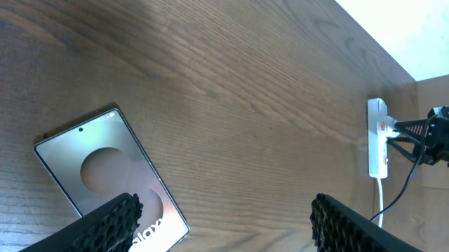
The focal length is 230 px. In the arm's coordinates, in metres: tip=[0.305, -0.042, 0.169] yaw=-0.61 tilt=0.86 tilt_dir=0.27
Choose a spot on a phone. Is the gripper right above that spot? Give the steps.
Phone: pixel (94, 157)
Where the gripper would land: (122, 180)
Gap right in the picture: about -0.028 m
Gap up in the picture: about 0.023 m
Picture right, in the arm's axes = (cos(yaw), sin(yaw)) = (cos(-0.61), sin(-0.61)) = (0.820, -0.573)
Picture up, in the arm's axes = (-sin(yaw), cos(yaw)) = (0.573, 0.820)
Move = gap right * picture right + gap up * picture up = -0.028 * (0.820, -0.573) + 0.023 * (0.573, 0.820) = (-0.010, 0.035) m
Target = tip + move = (0.305, -0.042) + (-0.010, 0.035) = (0.295, -0.007) m
Distance to move = sqrt((-0.010)^2 + 0.035^2) = 0.036 m
Lined up (within 0.02 m)? 0.036 >= 0.02, so no
